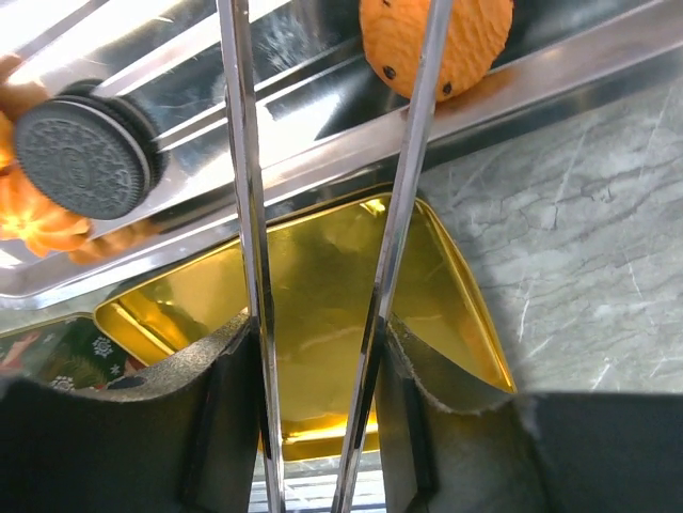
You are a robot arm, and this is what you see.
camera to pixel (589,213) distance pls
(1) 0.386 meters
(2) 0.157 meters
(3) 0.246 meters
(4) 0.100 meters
(2)
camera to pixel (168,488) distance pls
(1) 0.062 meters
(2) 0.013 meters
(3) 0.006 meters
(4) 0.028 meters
(1)
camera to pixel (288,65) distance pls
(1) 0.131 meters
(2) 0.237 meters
(1)
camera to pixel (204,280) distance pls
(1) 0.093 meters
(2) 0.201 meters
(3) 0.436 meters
(2)
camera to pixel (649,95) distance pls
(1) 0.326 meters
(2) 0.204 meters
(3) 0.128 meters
(3)
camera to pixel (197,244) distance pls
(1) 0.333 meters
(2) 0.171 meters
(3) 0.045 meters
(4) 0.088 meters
(2)
